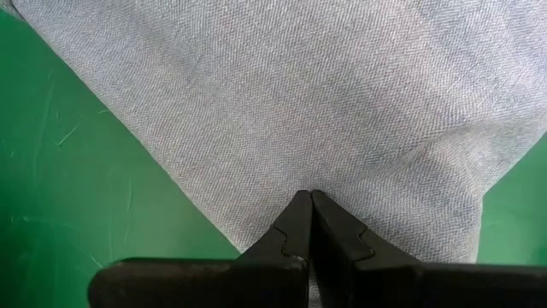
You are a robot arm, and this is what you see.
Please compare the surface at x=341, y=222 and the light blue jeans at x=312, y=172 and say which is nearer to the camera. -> Going with the surface at x=341, y=222.
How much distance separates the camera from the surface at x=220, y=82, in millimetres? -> Close to 109 mm.
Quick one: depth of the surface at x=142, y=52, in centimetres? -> I'd estimate 11.3 cm.
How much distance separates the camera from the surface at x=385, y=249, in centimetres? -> 6.2 cm from the camera.
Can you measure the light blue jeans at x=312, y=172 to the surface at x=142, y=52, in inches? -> 3.3 in or so.
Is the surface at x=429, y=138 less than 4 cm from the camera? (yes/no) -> No.
